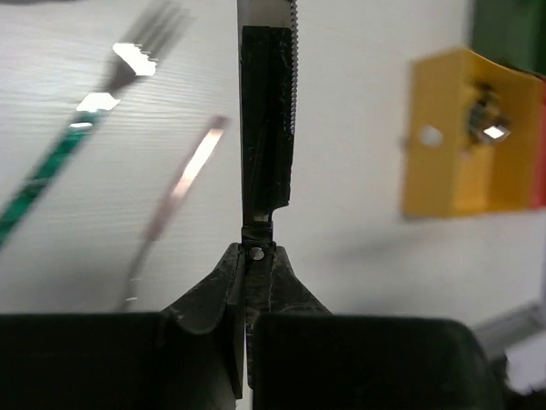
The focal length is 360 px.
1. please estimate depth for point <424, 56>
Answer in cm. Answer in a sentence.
The distance from the camera to point <424, 56> comes out to 43.5 cm.
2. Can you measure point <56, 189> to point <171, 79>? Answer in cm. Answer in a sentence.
Point <56, 189> and point <171, 79> sit about 11.7 cm from each other.
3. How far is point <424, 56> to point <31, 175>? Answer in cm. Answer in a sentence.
Between point <424, 56> and point <31, 175>, the distance is 43.0 cm.
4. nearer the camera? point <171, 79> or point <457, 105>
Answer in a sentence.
In the depth comparison of point <171, 79> and point <457, 105>, the closer one is point <171, 79>.
